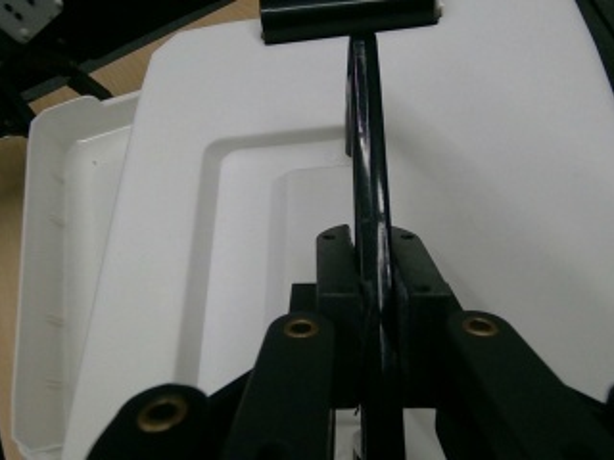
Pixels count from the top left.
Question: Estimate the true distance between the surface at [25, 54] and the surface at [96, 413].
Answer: ~369 millimeters

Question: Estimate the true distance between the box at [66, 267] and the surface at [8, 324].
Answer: ~89 millimeters

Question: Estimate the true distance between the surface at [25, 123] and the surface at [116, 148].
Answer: ~75 millimeters

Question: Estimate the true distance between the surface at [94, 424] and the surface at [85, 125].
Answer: ~366 millimeters

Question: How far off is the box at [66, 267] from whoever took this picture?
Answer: ~364 millimeters

